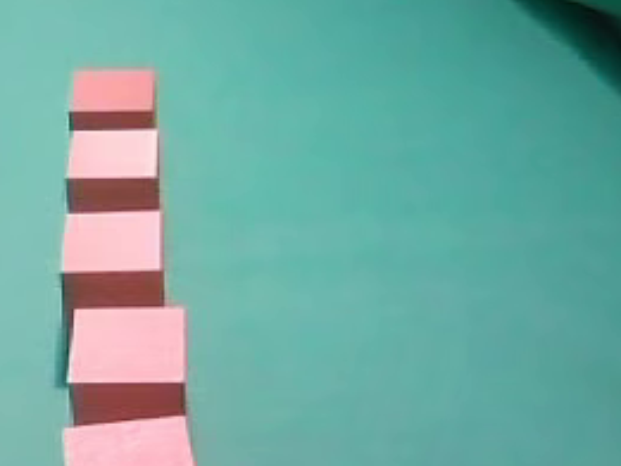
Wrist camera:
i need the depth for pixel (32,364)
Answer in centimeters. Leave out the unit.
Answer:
32.8
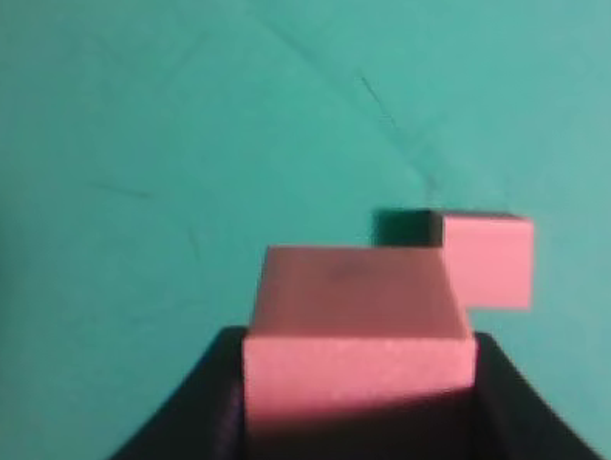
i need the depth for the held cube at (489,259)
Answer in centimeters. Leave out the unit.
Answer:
24.8
